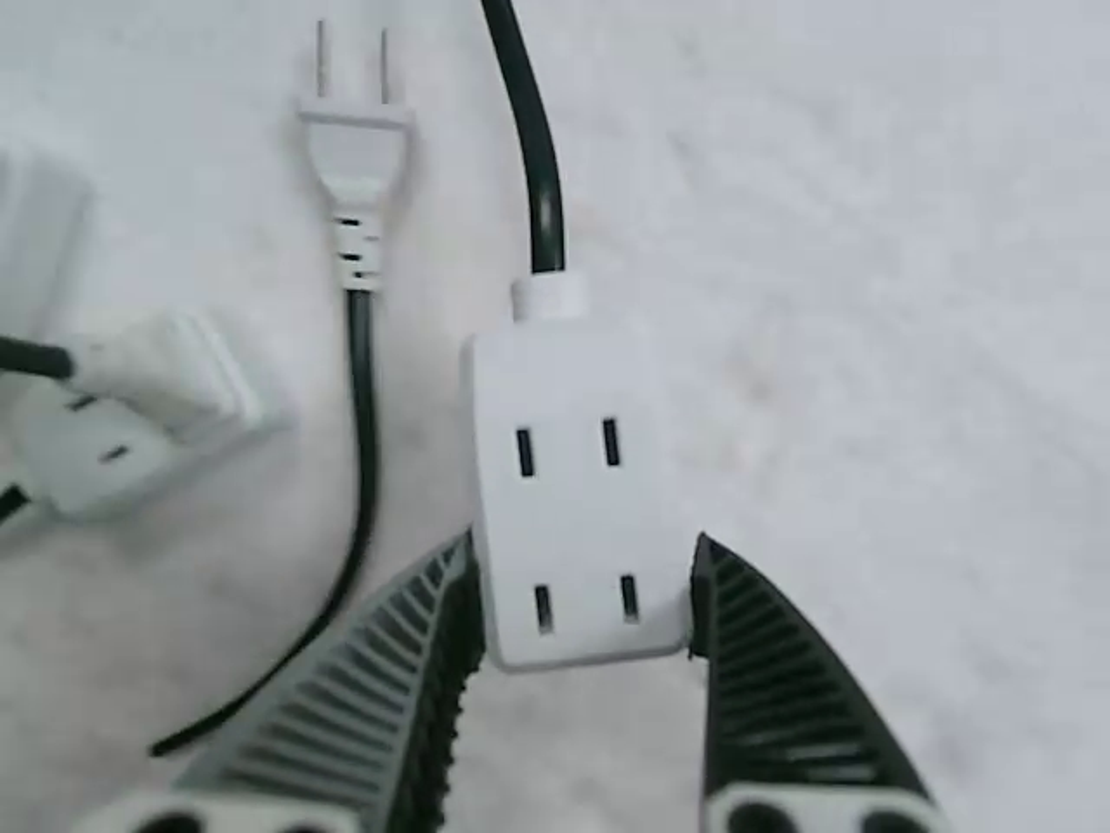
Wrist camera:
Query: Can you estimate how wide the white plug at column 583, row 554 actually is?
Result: 2.5 cm
